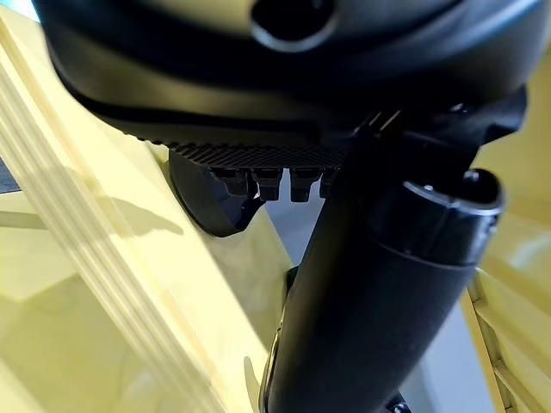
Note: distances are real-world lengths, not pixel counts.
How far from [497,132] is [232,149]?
58mm

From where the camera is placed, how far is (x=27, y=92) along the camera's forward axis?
16.0cm

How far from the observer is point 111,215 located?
0.18 m

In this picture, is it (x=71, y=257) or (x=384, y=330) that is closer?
(x=384, y=330)

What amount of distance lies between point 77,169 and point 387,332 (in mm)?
206

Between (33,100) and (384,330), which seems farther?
(33,100)

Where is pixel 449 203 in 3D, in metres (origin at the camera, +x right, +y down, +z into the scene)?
(0.028, -0.002, 0.045)

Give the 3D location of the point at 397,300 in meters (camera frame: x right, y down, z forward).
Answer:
(0.022, 0.017, 0.054)

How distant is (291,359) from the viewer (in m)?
0.07

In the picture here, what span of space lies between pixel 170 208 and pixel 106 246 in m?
0.09

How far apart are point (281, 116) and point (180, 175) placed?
0.26 meters

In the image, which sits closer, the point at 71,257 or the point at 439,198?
the point at 439,198

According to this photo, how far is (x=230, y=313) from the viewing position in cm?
27.7

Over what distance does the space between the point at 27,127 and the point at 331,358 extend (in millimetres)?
212

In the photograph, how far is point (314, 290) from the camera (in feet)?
0.21

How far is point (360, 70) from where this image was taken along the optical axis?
0.04 m

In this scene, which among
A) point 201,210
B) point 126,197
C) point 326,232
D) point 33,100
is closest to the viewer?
point 326,232

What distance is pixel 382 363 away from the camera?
61mm

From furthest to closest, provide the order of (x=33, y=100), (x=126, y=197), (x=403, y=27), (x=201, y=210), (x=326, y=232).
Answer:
(x=201, y=210) > (x=126, y=197) > (x=33, y=100) > (x=326, y=232) > (x=403, y=27)

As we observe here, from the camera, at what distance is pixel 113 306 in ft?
0.60

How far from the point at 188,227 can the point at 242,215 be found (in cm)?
6.5

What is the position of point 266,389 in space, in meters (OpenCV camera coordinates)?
(-0.008, 0.062, 0.094)

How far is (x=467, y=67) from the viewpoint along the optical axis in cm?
4.2
